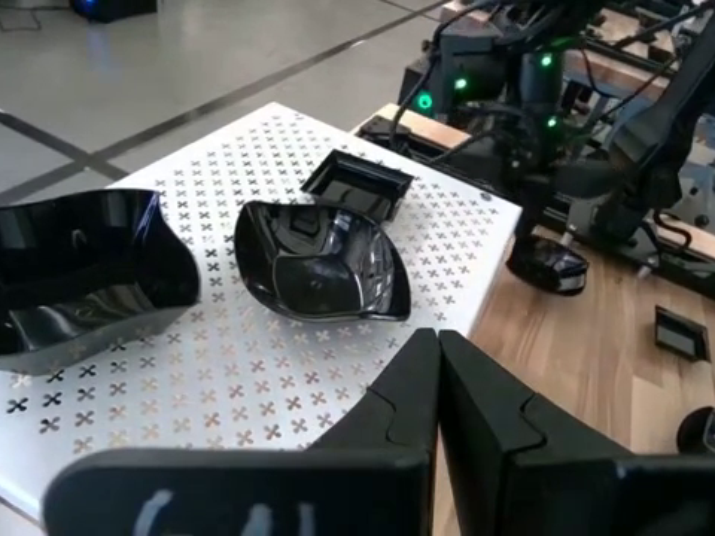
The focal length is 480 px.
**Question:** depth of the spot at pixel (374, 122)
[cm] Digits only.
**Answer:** 71.8

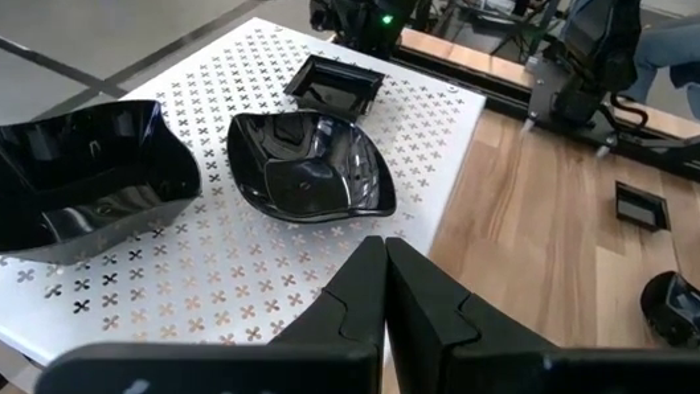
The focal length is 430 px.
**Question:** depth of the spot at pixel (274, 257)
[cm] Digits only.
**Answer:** 21.8

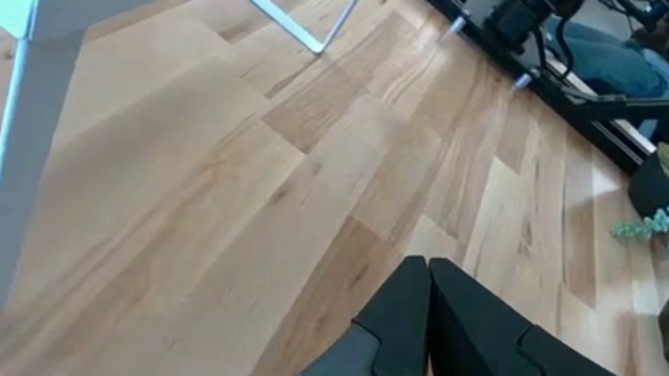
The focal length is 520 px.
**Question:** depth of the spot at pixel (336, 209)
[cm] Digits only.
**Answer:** 32.5

